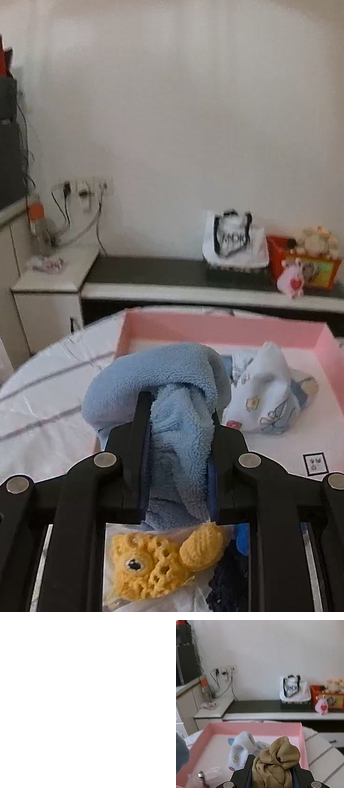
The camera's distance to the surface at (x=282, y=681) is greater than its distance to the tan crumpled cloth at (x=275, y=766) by 1.22 m.
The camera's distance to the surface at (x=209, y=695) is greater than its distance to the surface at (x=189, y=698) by 0.27 m.
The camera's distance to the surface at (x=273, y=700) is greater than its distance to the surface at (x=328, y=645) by 0.34 m.
